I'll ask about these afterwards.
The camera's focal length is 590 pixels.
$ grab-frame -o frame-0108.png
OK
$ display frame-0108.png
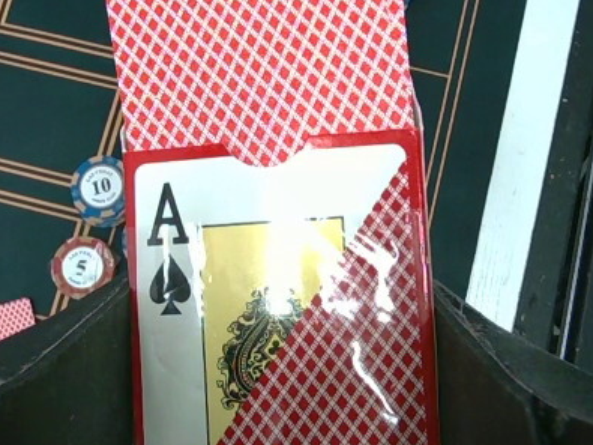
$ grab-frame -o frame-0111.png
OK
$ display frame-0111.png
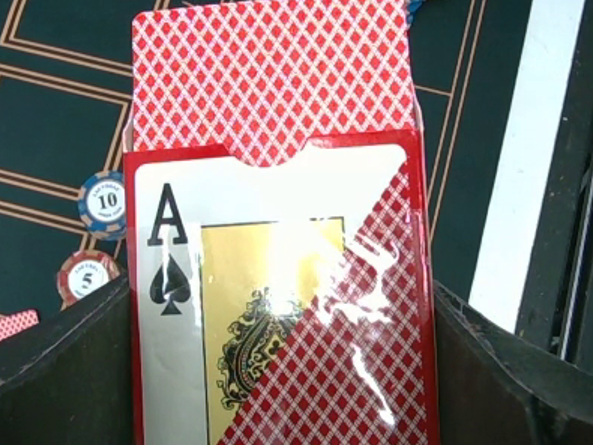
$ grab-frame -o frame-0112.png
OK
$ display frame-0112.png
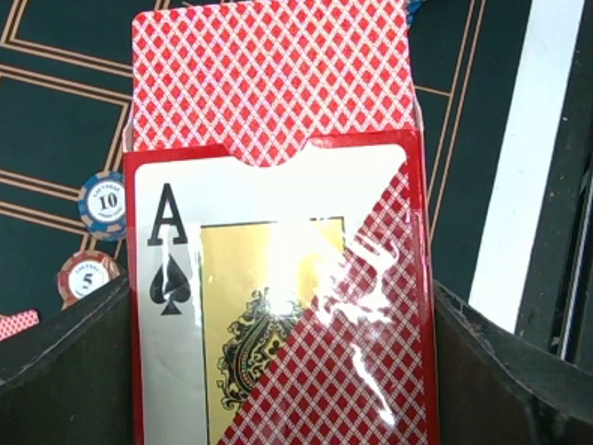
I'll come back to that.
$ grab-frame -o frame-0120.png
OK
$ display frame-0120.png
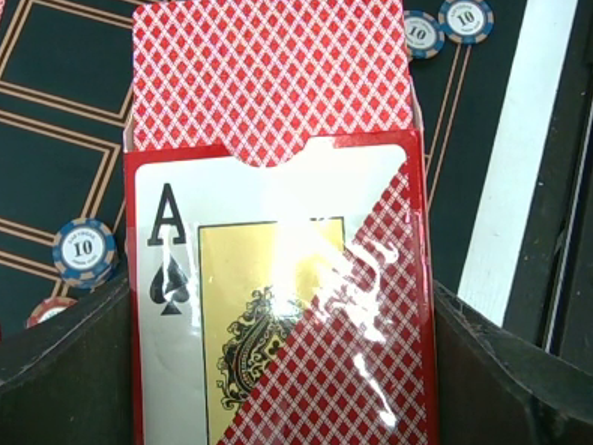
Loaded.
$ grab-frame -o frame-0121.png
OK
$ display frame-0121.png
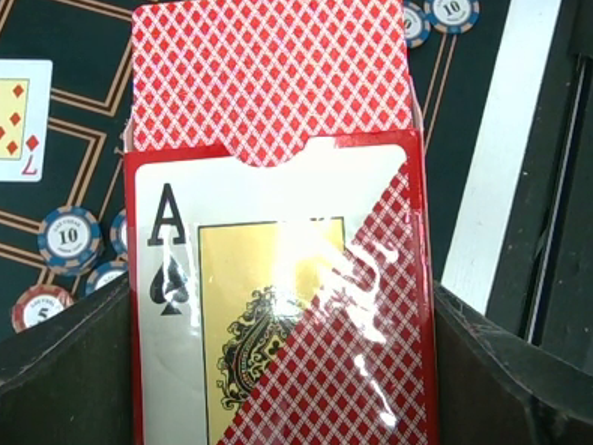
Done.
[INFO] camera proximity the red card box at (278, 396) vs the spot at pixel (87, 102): red card box at (278, 396)
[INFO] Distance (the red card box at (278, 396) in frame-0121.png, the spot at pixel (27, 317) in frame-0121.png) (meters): 0.30
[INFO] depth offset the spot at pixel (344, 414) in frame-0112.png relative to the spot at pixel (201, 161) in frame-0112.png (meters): -0.05
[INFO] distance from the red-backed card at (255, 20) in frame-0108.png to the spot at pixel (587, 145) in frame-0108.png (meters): 0.33
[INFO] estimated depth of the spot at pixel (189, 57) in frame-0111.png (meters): 0.13
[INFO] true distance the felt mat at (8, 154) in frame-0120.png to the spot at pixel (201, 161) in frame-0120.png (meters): 0.33
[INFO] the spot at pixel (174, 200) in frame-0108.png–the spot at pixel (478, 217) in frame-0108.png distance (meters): 0.29
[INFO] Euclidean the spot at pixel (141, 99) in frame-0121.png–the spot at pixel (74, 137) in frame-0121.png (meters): 0.29
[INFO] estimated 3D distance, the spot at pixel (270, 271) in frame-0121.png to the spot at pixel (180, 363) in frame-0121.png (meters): 0.04
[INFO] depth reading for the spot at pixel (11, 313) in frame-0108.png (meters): 0.38
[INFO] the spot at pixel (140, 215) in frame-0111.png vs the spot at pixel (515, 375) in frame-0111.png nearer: spot at pixel (515, 375) in frame-0111.png
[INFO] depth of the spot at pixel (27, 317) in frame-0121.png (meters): 0.37
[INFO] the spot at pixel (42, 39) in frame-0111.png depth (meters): 0.41
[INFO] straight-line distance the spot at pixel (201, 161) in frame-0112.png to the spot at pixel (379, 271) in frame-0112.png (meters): 0.04
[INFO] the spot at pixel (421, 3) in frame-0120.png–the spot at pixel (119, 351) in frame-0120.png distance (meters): 0.39
